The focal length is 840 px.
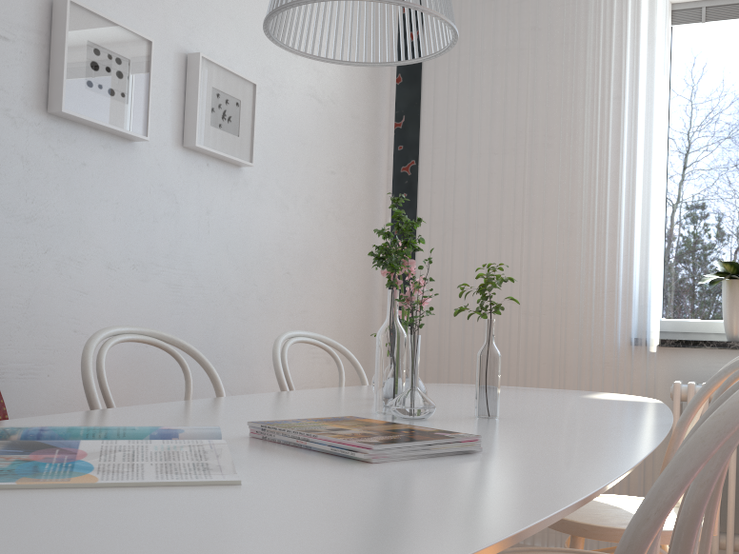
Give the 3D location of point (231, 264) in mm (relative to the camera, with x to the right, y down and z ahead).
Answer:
(-439, -40, 2722)

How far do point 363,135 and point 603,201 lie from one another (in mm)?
1034

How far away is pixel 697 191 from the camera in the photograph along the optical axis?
3.52m

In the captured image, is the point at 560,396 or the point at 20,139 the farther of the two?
the point at 560,396

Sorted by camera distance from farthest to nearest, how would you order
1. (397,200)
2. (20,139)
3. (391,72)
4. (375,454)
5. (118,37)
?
(391,72) → (118,37) → (20,139) → (397,200) → (375,454)

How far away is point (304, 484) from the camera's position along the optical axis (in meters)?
0.84

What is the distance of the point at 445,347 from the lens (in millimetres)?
3602

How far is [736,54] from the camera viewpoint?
3504mm

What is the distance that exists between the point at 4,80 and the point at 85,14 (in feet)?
0.93

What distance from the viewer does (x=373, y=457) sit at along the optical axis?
38.9 inches

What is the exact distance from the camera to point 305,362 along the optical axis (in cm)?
316

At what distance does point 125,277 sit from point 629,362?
199cm

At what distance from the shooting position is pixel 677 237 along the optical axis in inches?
139

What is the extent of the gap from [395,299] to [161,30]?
1.30 m

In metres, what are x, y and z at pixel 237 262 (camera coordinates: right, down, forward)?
(-0.43, -0.05, 2.75)

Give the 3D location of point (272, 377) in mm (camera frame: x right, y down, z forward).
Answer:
(-338, 352, 2952)

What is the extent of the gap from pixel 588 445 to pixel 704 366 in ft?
7.33

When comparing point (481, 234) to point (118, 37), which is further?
point (481, 234)

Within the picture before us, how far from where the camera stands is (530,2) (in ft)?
11.7

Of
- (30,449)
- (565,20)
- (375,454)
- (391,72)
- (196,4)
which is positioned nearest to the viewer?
(30,449)

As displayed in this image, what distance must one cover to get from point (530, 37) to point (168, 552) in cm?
330

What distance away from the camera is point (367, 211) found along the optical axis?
3.65m
